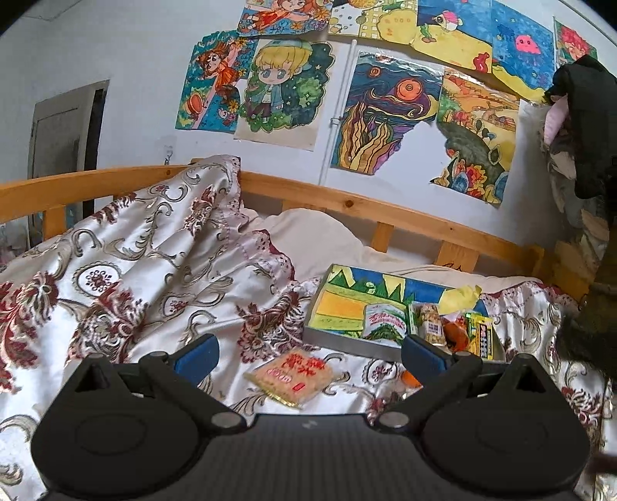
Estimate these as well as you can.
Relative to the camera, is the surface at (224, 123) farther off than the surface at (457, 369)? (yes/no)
Yes.
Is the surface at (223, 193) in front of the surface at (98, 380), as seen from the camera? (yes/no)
No.
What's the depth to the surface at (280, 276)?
Close to 59 centimeters.
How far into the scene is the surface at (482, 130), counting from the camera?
It's about 65 centimeters away.
